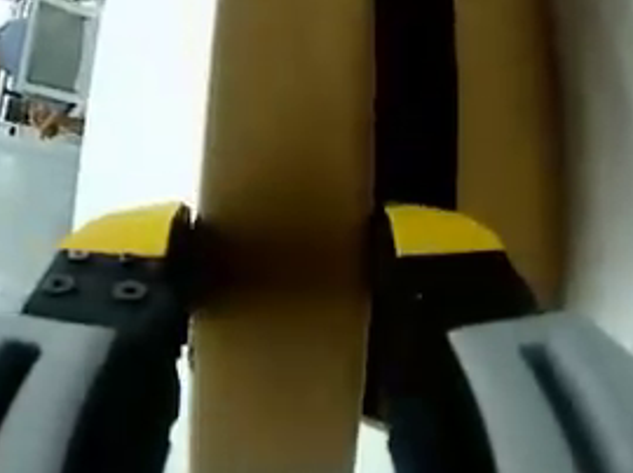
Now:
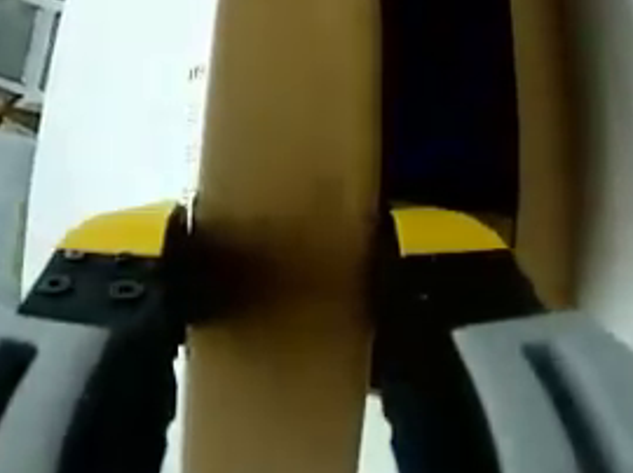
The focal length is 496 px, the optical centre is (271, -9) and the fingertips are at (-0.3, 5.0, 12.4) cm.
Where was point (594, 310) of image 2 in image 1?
[586, 311]
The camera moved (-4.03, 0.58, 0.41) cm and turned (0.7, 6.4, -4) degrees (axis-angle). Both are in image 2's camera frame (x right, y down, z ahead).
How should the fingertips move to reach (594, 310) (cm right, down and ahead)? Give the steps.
Same point in image 1: (586, 311)
Lens distortion: too large to triangulate
Depth ≈ 15.7 cm
Right of the camera ≈ 15.0 cm
Down from the camera ≈ 14.8 cm
From the fingertips = (right, down, depth) − fingertips = (15.0, 14.8, 15.7) − (-0.3, 5.0, 12.4) = (15.3, 9.8, 3.3) cm
Would the fingertips close on that exact spot? no
